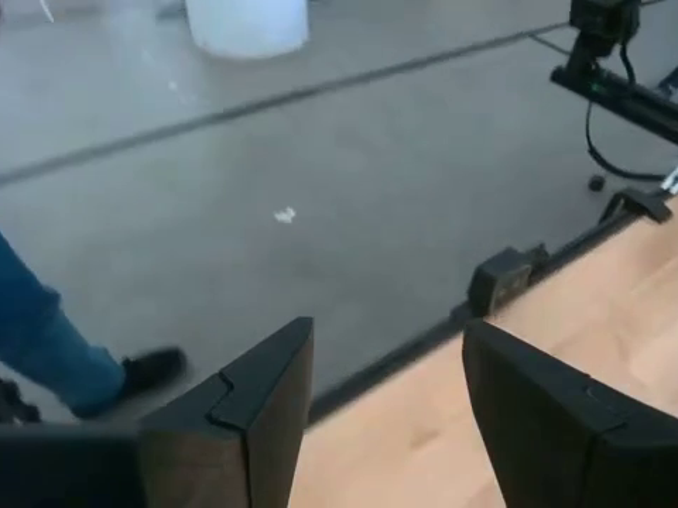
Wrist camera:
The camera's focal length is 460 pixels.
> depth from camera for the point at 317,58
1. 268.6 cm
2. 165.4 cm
1
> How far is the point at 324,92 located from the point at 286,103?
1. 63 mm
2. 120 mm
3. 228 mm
3
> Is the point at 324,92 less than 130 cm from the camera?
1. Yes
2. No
2
